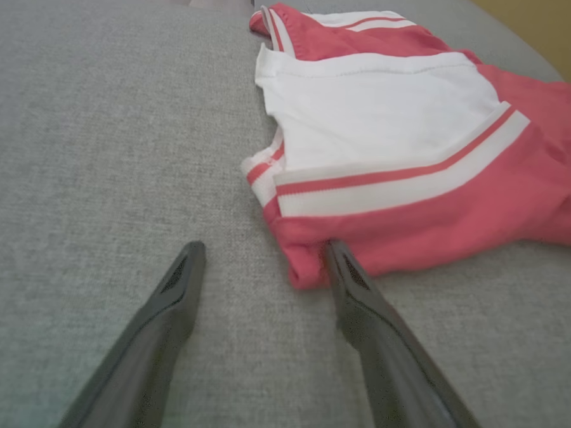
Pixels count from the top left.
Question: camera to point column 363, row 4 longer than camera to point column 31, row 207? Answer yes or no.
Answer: Yes

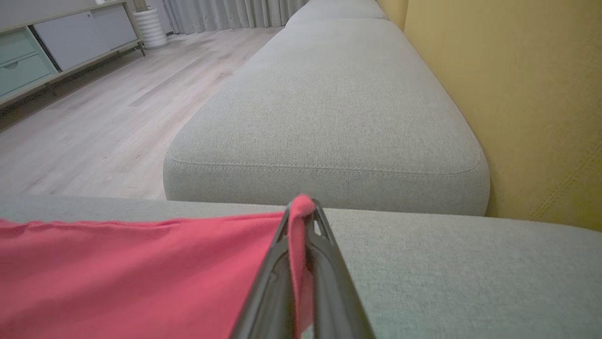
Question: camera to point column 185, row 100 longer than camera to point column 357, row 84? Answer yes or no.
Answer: Yes

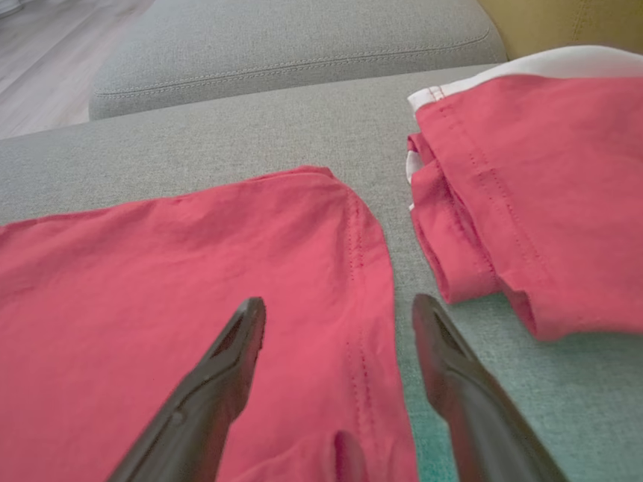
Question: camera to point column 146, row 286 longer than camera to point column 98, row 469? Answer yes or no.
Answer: Yes

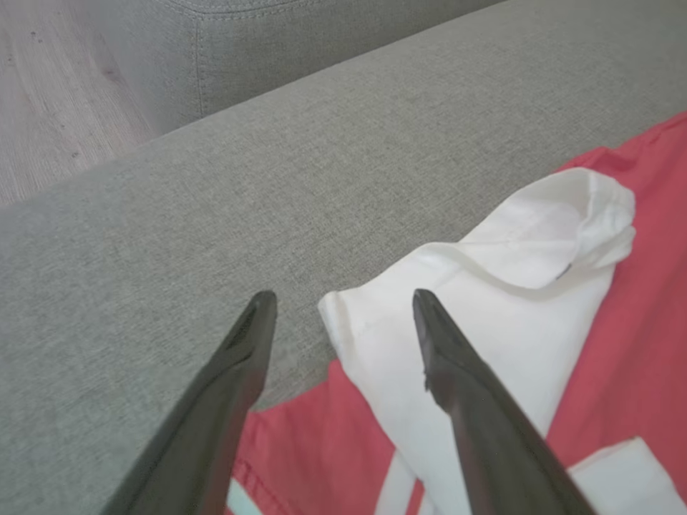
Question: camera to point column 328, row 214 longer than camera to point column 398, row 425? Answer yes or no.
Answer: Yes

